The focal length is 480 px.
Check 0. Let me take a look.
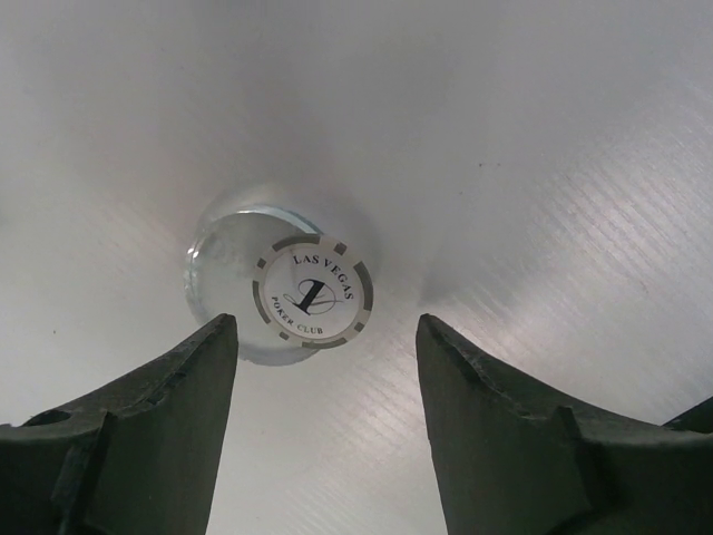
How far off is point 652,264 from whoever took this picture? About 6 inches
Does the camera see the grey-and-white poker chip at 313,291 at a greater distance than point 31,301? No
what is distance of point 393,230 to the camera About 6 inches
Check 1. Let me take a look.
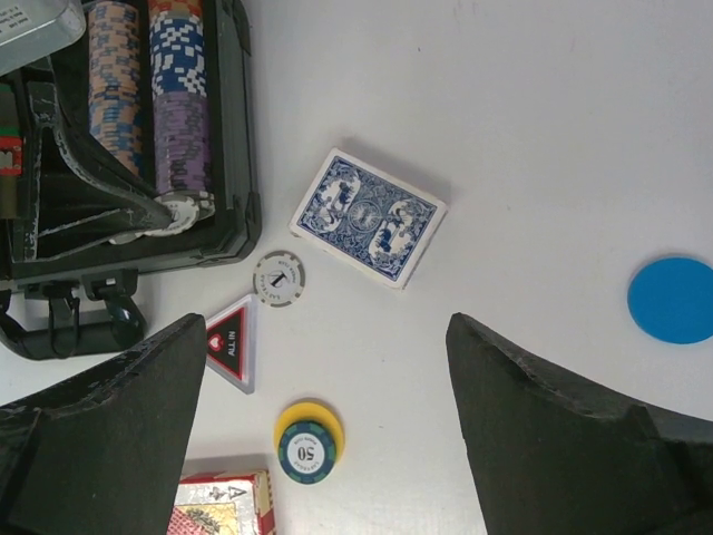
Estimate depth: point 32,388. About 15 inches
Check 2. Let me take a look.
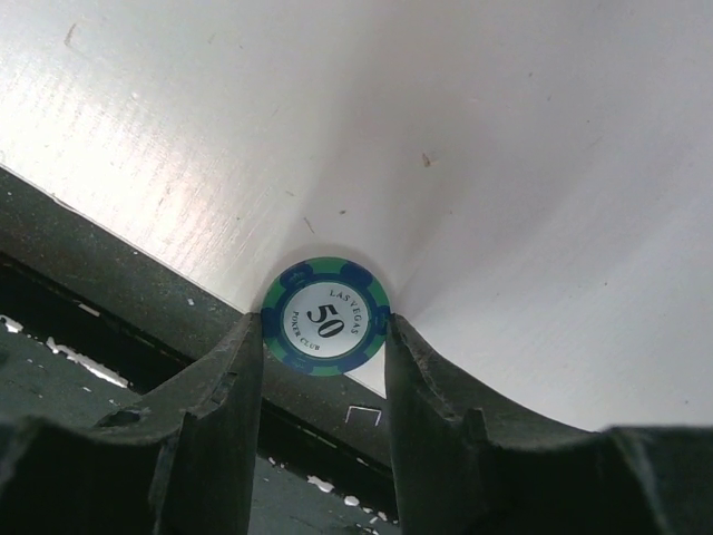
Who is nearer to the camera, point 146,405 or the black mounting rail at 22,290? Point 146,405
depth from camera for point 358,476 About 7 inches
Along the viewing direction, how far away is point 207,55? About 5 inches
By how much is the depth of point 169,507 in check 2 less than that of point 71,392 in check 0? 6 inches
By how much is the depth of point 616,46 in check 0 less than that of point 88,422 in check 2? 1 inch
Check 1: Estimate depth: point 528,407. About 4 inches
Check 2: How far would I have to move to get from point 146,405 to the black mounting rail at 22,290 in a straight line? About 4 inches
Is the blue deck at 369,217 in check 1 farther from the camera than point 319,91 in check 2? Yes
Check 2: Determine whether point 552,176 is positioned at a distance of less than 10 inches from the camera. Yes
